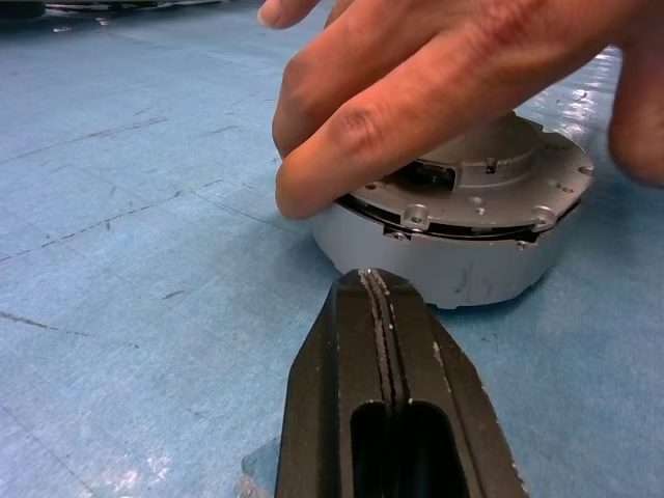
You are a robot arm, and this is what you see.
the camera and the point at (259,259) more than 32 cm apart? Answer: no
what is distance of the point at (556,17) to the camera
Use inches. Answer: 3.3 in.
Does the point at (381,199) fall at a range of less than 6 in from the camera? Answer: yes
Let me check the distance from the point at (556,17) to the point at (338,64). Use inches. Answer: Somewhere around 2.0 in.
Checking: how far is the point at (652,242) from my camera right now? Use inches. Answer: Looks like 6.7 in.
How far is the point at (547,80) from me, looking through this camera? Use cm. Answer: It's roughly 9.3 cm from the lens.
